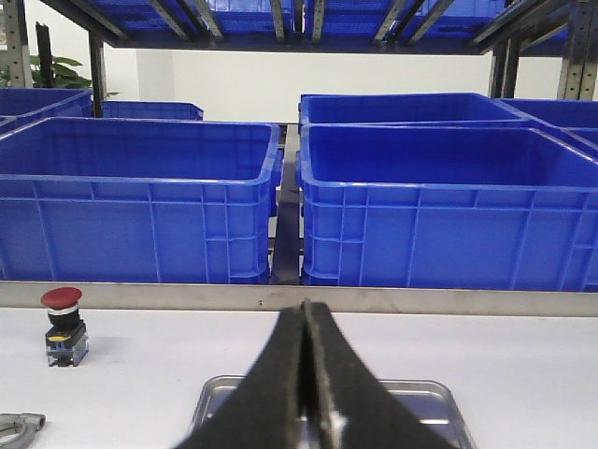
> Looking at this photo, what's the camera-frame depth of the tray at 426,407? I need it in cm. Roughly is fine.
About 41 centimeters
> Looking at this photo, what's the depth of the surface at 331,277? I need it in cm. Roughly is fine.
About 58 centimeters
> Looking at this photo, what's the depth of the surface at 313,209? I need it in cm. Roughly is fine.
About 55 centimeters
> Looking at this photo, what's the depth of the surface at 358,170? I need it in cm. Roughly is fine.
About 80 centimeters
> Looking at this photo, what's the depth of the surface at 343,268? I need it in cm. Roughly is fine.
About 57 centimeters
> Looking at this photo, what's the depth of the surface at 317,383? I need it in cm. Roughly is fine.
About 8 centimeters
